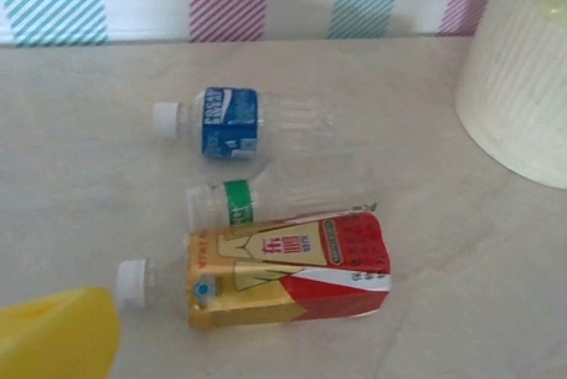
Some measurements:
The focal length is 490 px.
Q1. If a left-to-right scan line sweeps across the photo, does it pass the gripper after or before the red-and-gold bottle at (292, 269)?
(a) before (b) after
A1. b

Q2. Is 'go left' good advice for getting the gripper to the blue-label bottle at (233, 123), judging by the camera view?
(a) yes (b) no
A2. a

